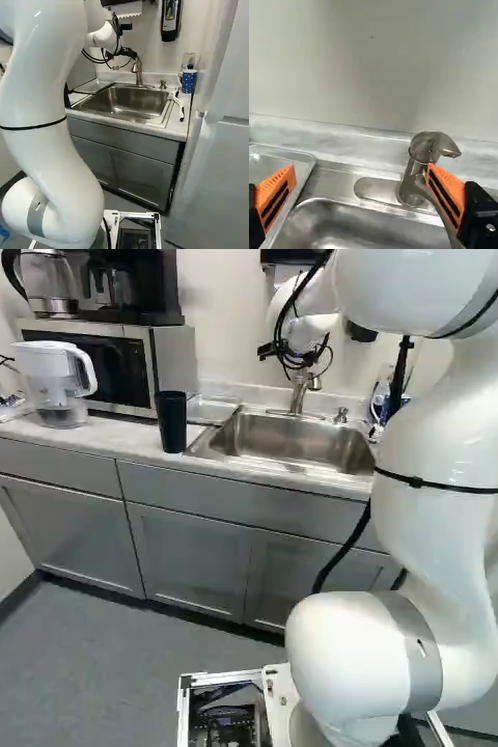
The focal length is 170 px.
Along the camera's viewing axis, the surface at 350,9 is 25 cm out.
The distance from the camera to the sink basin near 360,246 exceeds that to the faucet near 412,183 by 16 cm.
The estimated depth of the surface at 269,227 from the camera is 12 cm.
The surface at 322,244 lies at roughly 46 cm from the camera.
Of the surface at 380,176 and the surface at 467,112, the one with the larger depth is the surface at 380,176.
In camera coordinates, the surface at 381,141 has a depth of 40 cm.
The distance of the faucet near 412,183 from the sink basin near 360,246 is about 31 cm.
